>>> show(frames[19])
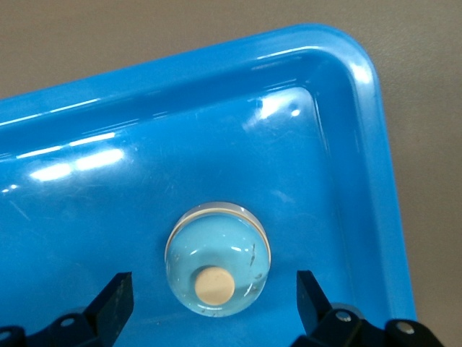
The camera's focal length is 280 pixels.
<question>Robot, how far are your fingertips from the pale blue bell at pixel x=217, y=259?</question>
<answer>2.7 centimeters</answer>
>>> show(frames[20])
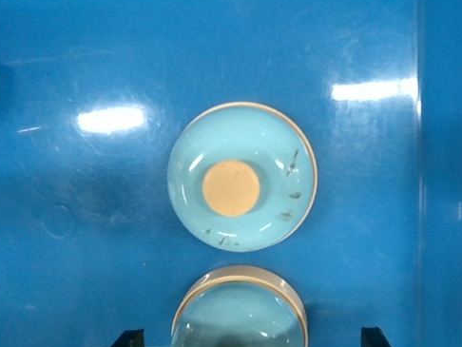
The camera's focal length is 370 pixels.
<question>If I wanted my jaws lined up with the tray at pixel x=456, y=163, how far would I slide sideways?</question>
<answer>8.2 centimeters to the right</answer>
